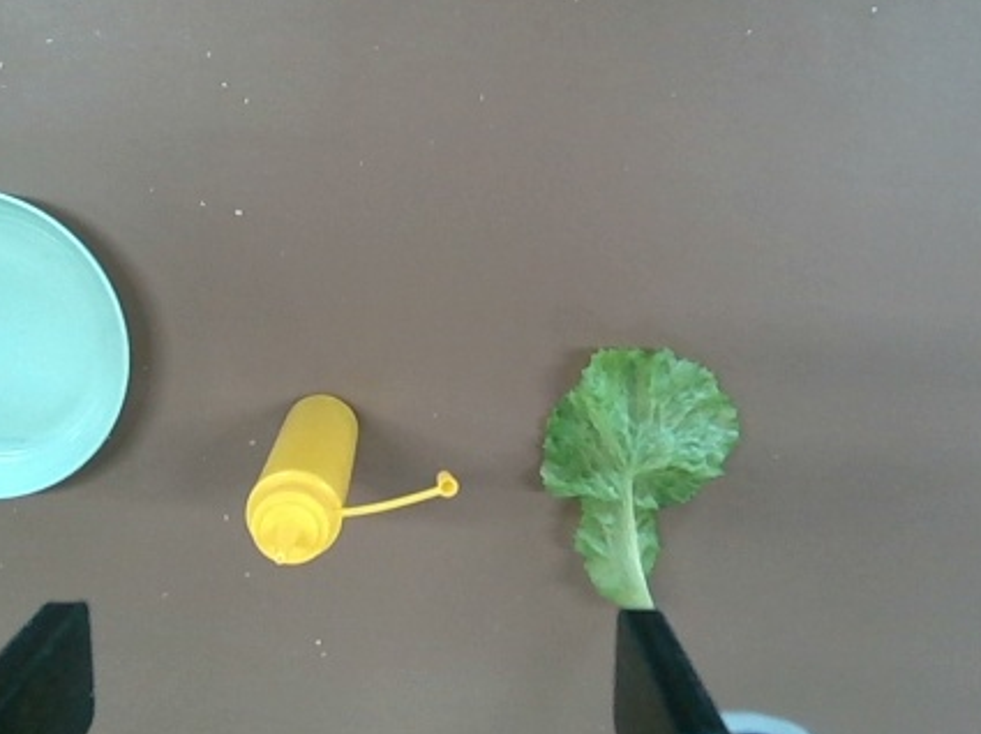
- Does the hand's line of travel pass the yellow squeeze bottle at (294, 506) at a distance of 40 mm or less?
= no
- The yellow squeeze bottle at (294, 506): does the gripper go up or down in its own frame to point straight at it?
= down
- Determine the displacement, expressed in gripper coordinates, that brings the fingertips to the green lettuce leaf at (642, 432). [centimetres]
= right: 15.2, down: 6.5, forward: 38.5
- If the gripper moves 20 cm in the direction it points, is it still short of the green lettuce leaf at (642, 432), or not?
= yes
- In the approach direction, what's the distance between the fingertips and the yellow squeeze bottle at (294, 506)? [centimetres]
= 25.5
